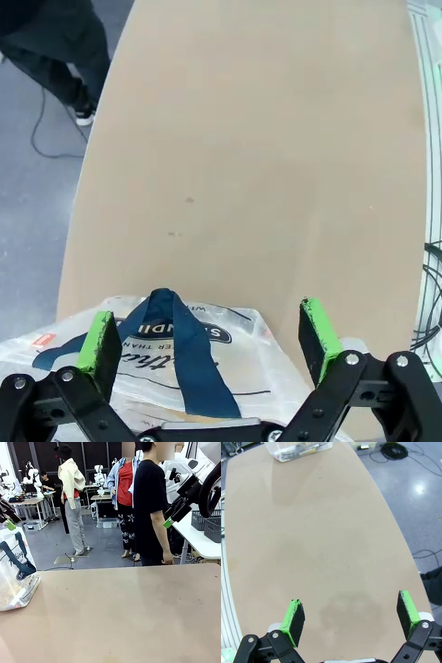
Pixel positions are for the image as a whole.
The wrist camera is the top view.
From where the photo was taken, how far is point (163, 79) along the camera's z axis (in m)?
0.543

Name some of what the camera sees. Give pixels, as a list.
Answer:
- strap (188, 354)

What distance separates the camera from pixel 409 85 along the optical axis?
0.546m

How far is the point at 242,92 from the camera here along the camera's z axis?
0.540m

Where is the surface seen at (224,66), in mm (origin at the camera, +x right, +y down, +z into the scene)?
(6, -274, 547)

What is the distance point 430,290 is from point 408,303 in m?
0.199

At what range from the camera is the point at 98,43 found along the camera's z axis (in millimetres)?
1088

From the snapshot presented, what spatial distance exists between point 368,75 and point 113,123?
47.5 cm

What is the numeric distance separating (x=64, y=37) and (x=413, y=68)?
1.032 meters

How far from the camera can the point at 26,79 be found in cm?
152.5

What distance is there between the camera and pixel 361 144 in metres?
0.529

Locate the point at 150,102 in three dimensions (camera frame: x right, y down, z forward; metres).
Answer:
(-0.120, -0.202, 0.538)

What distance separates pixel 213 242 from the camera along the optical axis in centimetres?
50.8

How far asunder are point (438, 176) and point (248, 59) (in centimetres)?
51.8

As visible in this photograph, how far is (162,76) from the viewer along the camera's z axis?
0.544 meters

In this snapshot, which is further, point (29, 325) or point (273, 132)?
point (29, 325)

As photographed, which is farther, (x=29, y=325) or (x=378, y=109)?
(x=29, y=325)

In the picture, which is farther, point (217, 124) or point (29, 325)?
point (29, 325)
